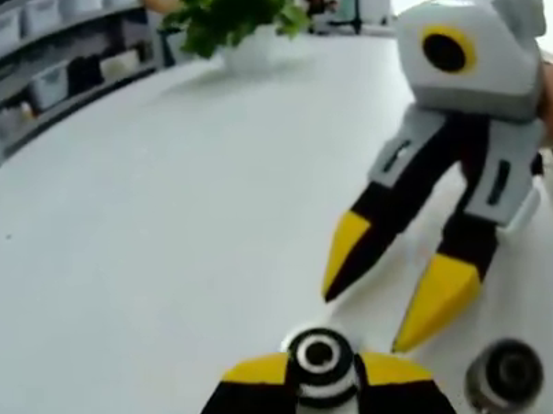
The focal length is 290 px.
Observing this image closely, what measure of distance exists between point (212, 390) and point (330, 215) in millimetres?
152

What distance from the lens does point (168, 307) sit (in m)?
0.174

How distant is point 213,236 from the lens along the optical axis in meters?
0.223

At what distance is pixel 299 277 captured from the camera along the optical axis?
181 mm

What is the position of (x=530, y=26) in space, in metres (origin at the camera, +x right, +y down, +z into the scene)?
(0.115, -0.090, 0.078)

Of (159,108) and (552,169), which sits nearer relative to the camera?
(552,169)

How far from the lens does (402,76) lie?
58.4 centimetres

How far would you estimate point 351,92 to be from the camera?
48.4cm

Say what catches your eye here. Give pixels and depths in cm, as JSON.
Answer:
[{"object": "wheel", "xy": [321, 359], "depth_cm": 11.8}]

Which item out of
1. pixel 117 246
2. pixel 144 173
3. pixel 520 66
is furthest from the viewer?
pixel 144 173

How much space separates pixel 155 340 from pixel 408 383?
5.71 inches

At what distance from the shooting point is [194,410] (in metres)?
0.119

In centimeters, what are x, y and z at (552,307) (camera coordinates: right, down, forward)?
(18.1, 6.7, 12.0)

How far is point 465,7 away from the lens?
0.276 feet

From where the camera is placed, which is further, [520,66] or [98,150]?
[98,150]

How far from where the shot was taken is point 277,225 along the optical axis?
22.4 centimetres

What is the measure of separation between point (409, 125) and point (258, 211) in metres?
0.136

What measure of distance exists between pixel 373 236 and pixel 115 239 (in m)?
0.218
